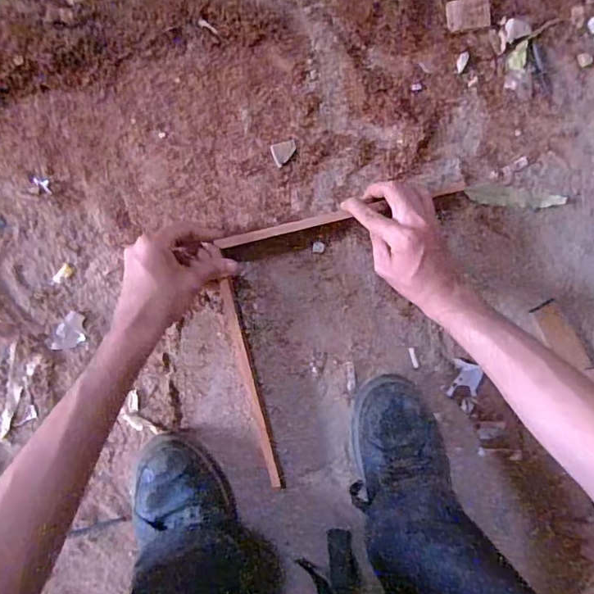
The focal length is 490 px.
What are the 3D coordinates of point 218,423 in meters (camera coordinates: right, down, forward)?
(-0.091, 0.146, 0.567)

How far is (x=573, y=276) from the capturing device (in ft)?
1.927

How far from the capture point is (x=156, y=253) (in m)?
0.460

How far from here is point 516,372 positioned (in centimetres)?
41.8

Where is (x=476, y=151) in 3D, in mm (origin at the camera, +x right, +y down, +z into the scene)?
(208, -168, 564)

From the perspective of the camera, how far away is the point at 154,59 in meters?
0.524

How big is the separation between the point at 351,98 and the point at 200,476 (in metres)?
0.450

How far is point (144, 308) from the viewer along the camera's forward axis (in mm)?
437

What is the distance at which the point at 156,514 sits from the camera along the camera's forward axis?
0.521 m

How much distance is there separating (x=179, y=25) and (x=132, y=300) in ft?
0.981

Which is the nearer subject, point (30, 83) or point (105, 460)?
point (30, 83)

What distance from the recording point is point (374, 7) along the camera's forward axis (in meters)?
0.534

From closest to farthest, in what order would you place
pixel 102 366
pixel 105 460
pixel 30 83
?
pixel 102 366 → pixel 30 83 → pixel 105 460

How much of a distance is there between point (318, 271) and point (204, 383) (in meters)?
0.184

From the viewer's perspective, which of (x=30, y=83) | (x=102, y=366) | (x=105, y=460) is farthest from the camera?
(x=105, y=460)

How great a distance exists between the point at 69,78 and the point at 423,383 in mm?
514

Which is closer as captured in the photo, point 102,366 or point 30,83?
point 102,366

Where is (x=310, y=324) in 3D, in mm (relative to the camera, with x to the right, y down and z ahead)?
(16, 32, 570)

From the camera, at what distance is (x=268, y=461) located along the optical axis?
540 millimetres

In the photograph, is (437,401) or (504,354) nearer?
(504,354)

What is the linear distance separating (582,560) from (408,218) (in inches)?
18.11

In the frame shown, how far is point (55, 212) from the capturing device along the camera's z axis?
1.759 ft

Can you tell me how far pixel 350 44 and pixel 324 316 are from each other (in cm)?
30.3
